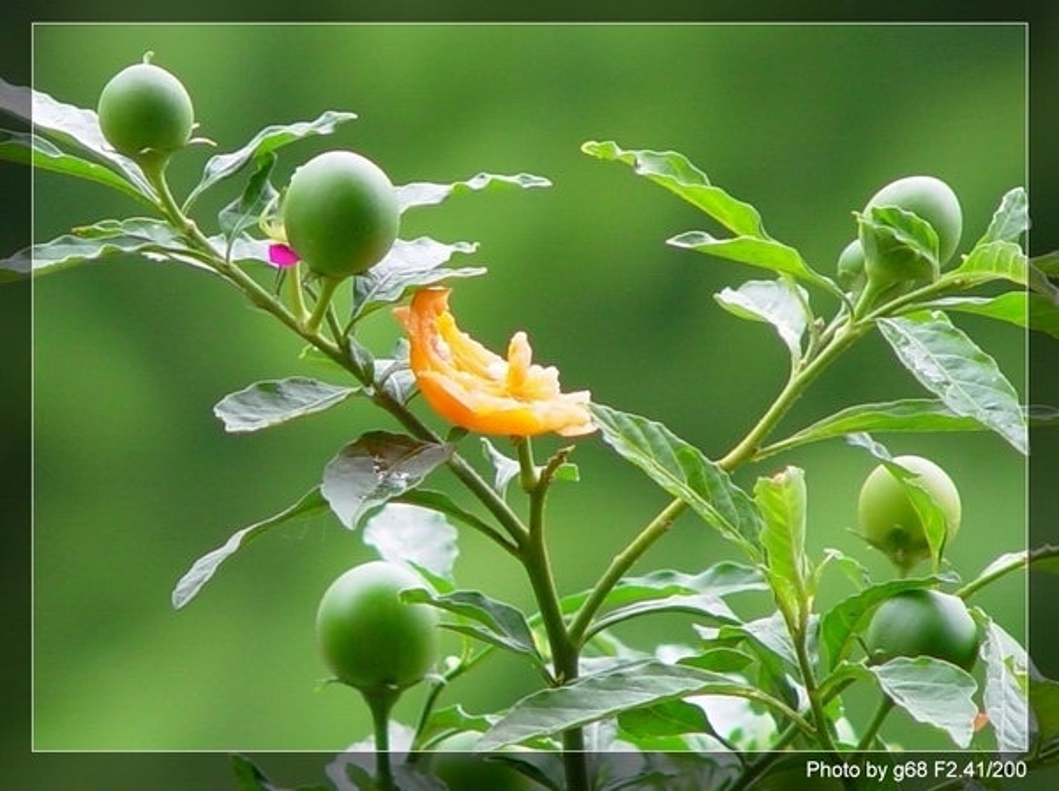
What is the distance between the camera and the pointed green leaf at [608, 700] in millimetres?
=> approximately 245 millimetres
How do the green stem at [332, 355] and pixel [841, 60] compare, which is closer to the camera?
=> the green stem at [332, 355]
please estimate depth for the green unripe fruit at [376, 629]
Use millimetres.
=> approximately 263 millimetres
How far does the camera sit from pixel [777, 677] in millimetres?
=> approximately 271 millimetres
